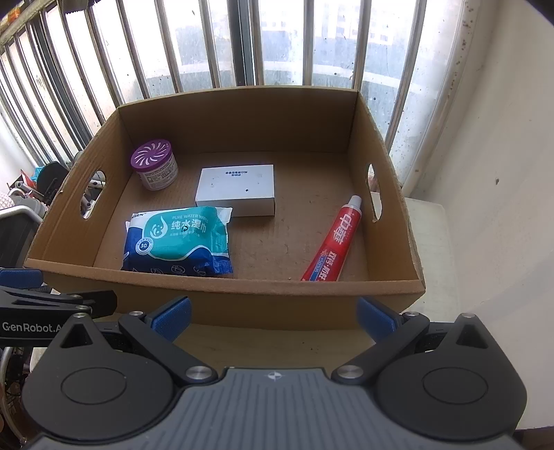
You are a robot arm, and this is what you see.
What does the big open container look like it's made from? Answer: It seems to be made of brown cardboard.
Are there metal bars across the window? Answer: Yes, a row of bars runs across the window.
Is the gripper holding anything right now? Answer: No, nothing
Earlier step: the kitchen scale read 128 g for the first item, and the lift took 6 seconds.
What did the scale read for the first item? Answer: 128 g
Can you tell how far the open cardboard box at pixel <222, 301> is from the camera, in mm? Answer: 176
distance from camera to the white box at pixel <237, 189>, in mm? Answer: 295
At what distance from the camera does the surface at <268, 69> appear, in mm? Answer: 486
